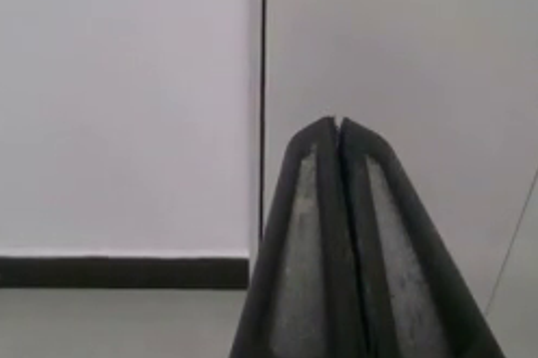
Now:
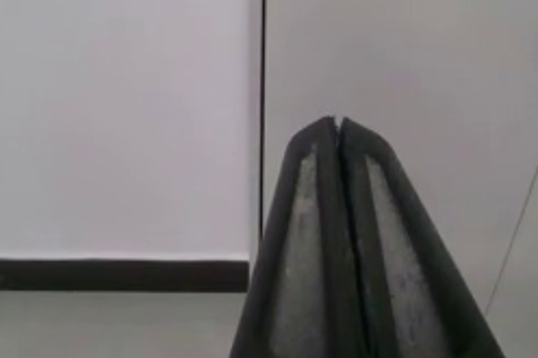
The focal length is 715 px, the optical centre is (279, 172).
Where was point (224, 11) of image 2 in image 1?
[224, 8]
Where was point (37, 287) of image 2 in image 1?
[37, 285]
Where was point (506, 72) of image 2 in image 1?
[507, 69]
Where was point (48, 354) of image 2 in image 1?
[48, 352]
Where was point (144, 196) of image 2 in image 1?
[144, 193]
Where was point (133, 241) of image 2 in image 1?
[133, 239]
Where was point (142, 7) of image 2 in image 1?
[141, 4]
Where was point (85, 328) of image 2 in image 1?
[85, 326]
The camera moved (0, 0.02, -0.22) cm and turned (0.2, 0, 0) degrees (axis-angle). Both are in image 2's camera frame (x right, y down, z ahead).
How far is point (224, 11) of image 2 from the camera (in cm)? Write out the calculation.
Match in image 1: (224, 8)
Lens distortion: small
Without the rotation = (224, 8) rotated by (-0.2, 0, 0) degrees = (224, 11)
Disparity in x = 224 - 224 = 0 px, too small to triangulate
Depth by eye ≈ 75.9 cm
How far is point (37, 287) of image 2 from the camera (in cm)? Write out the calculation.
Match in image 1: (37, 285)
Lens distortion: small
Without the rotation = (37, 285) rotated by (-0.2, 0, 0) degrees = (37, 288)
Disparity in y = 288 - 287 = 1 px, too small to triangulate
Depth by eye ≈ 103.5 cm
